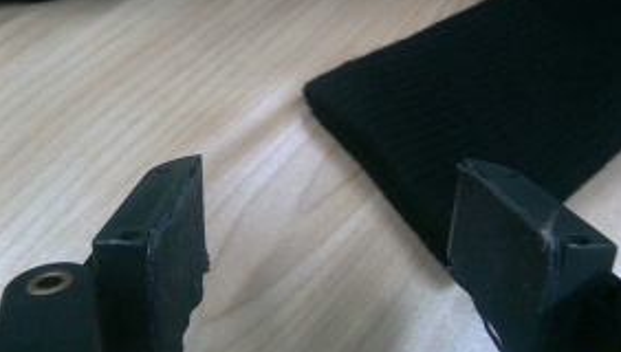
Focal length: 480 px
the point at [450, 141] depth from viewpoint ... 14.0cm
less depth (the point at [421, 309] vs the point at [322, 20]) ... The point at [421, 309]
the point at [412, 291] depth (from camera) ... 12.5cm
